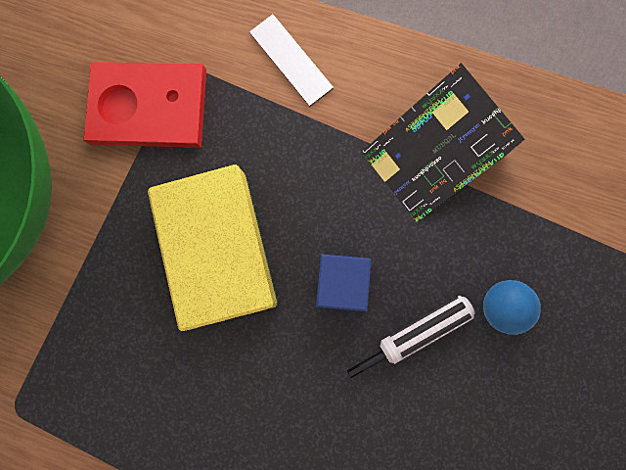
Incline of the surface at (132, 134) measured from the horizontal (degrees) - 0 degrees
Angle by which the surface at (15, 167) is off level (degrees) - 0 degrees
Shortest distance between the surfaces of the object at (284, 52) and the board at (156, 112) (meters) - 0.05 meters
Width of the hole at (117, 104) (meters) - 0.03 meters
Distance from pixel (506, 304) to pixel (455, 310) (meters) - 0.04 meters
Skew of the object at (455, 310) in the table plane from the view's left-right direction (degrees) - 30 degrees
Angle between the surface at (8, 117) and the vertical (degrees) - 32 degrees
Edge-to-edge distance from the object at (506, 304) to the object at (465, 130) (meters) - 0.07 meters
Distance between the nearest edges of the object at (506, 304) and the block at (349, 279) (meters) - 0.09 meters
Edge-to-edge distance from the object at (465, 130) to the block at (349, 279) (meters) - 0.05 meters
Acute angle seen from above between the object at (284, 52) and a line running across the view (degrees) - 52 degrees
